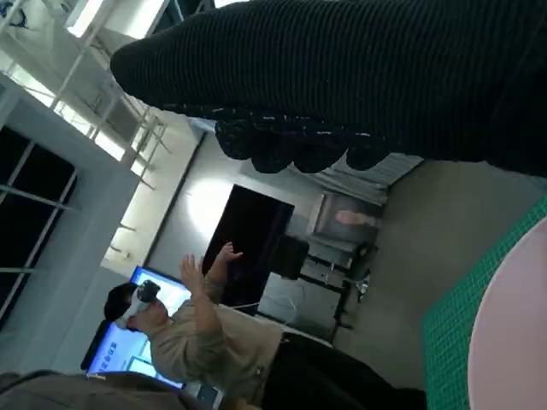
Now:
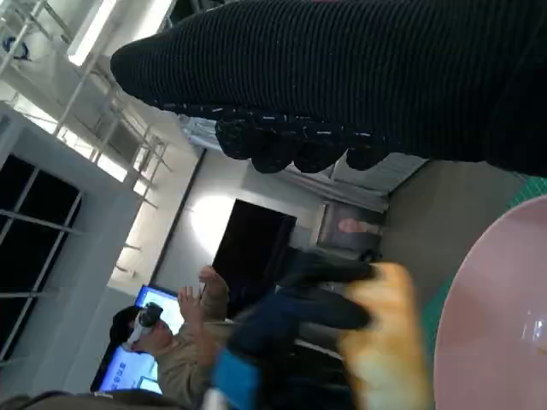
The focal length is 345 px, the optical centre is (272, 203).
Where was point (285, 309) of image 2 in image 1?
moved
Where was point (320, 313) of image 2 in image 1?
moved
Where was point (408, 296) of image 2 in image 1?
moved
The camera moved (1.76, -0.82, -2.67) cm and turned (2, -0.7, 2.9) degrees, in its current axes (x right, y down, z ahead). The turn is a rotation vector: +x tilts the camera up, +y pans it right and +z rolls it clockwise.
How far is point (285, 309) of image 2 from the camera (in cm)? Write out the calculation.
In image 1: it moved, so can't triangulate
Depth by eye ≈ 18.1 cm
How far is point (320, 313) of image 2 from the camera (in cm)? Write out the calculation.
In image 1: it moved, so can't triangulate
Depth by eye ≈ 17.1 cm
